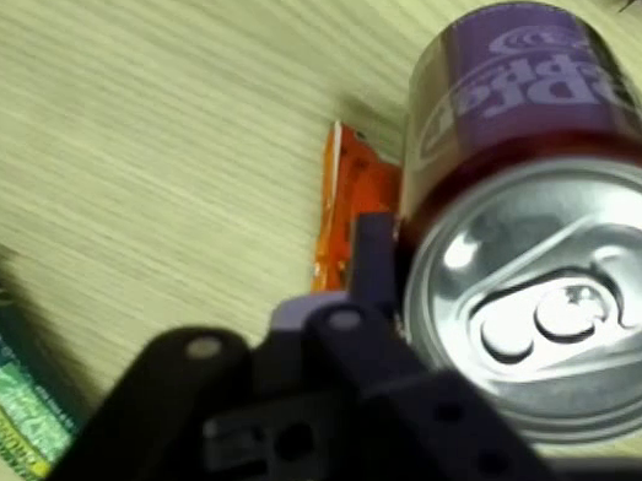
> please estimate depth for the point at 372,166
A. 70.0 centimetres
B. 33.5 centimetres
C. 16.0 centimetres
B. 33.5 centimetres
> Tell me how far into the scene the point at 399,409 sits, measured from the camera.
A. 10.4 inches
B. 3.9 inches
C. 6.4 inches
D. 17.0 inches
B. 3.9 inches
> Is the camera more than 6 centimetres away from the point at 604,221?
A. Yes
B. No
A. Yes
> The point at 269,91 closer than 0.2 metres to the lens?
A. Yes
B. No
B. No
